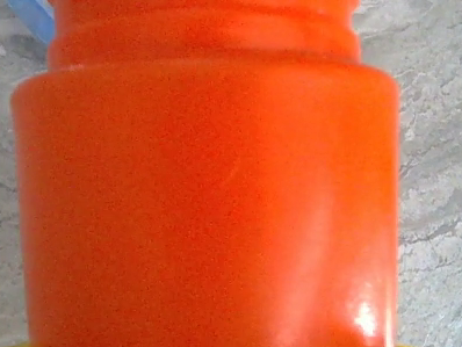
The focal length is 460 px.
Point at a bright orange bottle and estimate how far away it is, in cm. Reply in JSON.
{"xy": [207, 127], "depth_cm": 5.0}
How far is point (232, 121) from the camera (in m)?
0.050
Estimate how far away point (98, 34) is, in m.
0.056
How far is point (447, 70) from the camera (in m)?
0.190
